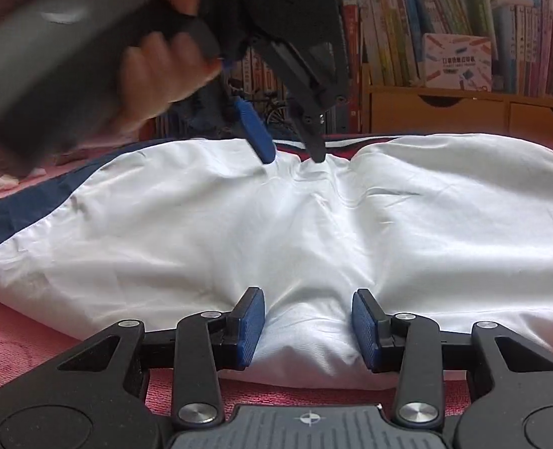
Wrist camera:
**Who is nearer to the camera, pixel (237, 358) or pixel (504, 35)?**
pixel (237, 358)

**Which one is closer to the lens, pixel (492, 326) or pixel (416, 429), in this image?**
pixel (416, 429)

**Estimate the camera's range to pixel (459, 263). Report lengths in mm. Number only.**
139

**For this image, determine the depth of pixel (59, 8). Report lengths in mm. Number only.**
80

